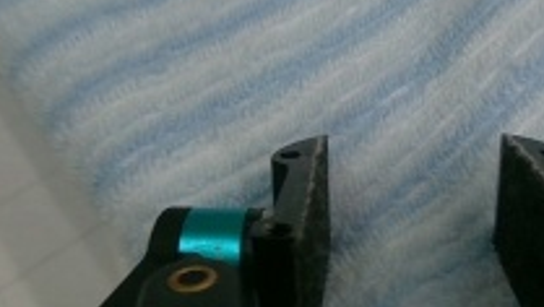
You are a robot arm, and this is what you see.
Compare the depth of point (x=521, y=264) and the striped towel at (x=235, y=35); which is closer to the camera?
point (x=521, y=264)
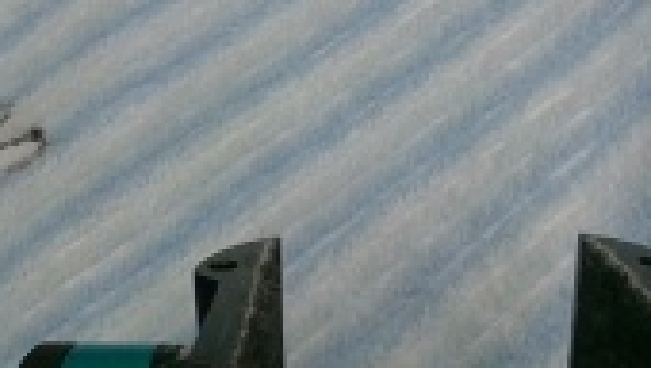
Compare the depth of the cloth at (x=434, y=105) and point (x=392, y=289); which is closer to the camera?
point (x=392, y=289)
